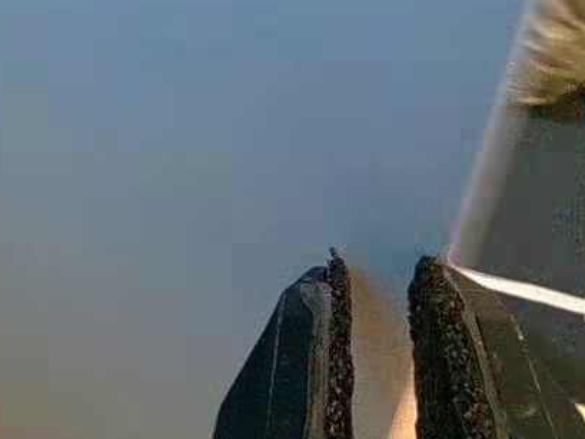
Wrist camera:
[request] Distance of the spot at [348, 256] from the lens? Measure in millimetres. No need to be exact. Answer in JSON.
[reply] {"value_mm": 122}
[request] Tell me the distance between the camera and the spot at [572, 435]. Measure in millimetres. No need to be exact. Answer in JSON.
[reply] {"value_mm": 75}
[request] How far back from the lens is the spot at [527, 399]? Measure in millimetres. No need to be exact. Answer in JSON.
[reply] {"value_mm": 76}
